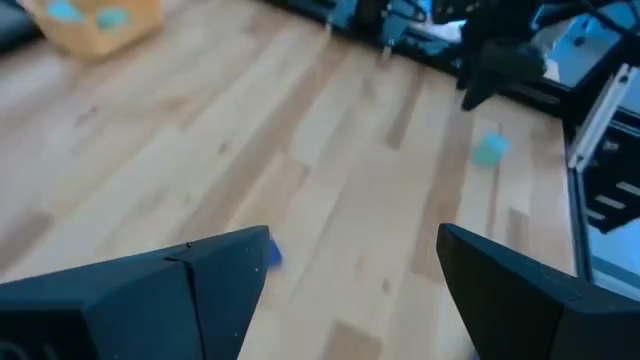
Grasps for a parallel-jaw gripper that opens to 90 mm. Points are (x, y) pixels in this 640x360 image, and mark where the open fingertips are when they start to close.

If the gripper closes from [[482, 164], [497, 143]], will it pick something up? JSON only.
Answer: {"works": true}

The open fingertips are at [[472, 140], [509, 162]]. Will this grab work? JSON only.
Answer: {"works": true}

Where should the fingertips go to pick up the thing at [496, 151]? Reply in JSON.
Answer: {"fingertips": [[478, 140], [500, 166]]}

